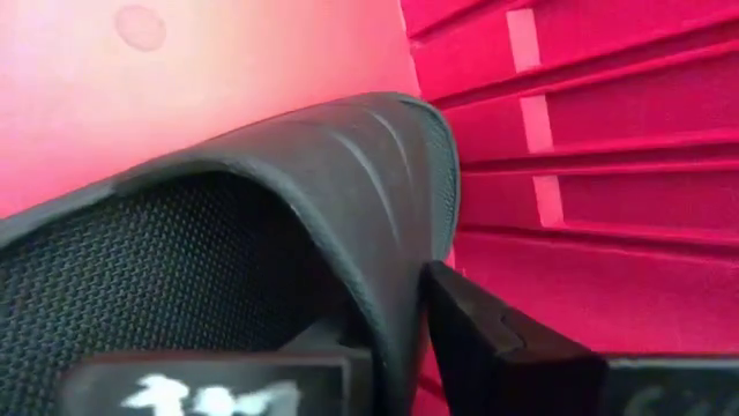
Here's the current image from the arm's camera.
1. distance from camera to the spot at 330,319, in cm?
6.8
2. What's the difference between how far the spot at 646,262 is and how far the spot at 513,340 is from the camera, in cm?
5.5
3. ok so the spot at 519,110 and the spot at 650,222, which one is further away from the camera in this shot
spot at 519,110
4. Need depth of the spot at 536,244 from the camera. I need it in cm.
14.5
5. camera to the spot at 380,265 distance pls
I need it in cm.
7.4
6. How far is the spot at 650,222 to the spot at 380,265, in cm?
9.3
